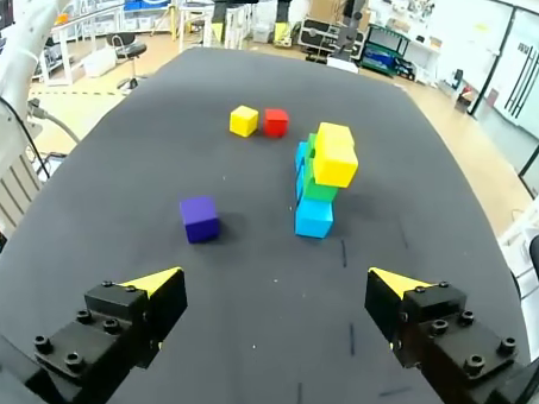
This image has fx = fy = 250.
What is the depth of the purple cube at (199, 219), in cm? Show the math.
Real size: about 3.0 cm
Edge pixels: (184, 223), (217, 215)
Size in the image = sqrt((217 - 184)^2 + (223 - 215)^2) = 34 px
Depth = focal length * real size / size in the image = 250 * 3.0 / 34 = 22.1 cm
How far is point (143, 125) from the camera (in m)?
0.334
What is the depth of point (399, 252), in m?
0.255
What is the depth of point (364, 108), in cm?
50.8
